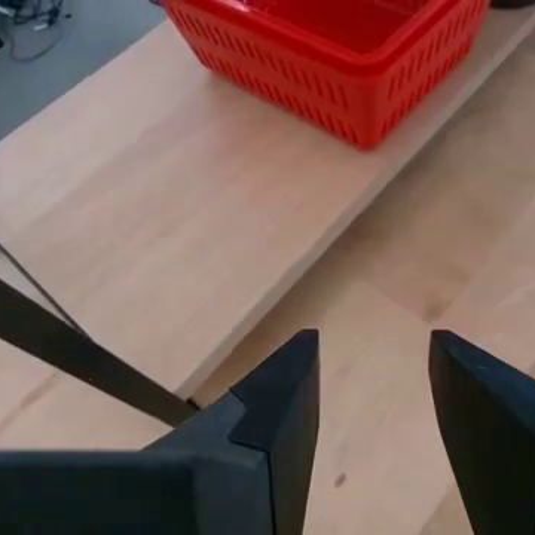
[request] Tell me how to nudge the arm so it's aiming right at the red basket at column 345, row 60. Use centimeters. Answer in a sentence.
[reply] Shift it 0.5 centimeters left and 6.9 centimeters up.
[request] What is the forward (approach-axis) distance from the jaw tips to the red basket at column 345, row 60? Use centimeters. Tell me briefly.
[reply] Estimated 10.8 centimeters.
